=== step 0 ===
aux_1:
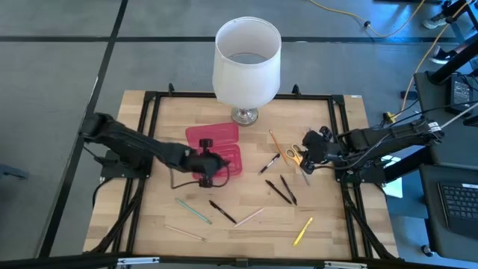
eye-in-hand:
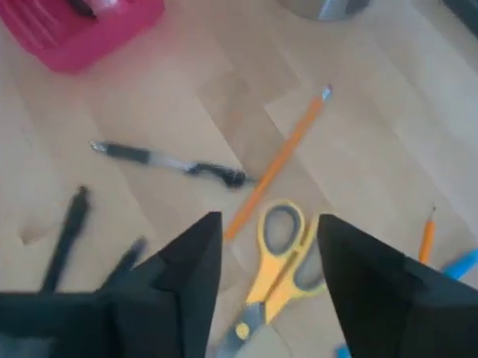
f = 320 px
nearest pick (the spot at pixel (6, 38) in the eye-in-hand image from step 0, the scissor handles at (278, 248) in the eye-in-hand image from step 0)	the scissor handles at (278, 248) in the eye-in-hand image from step 0
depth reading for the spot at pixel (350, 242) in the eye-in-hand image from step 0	0.082 m
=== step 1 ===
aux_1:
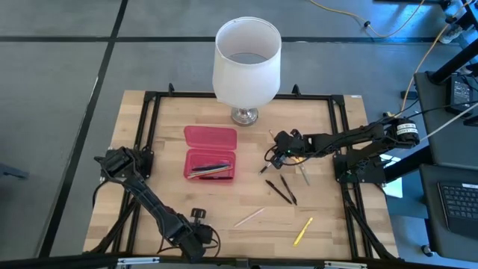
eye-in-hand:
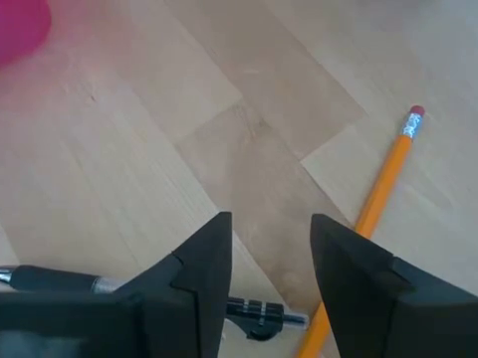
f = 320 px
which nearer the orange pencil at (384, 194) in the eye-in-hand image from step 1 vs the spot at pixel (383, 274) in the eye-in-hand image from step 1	the spot at pixel (383, 274) in the eye-in-hand image from step 1
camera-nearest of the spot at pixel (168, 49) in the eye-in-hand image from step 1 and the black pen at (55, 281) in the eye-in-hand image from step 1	the black pen at (55, 281) in the eye-in-hand image from step 1
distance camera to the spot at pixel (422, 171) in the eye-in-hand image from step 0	0.264 m
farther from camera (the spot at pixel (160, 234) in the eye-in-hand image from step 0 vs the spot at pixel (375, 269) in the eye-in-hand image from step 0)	the spot at pixel (160, 234) in the eye-in-hand image from step 0
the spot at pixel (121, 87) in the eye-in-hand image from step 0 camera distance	0.303 m
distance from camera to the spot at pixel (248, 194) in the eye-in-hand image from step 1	0.160 m
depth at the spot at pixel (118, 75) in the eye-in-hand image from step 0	0.308 m
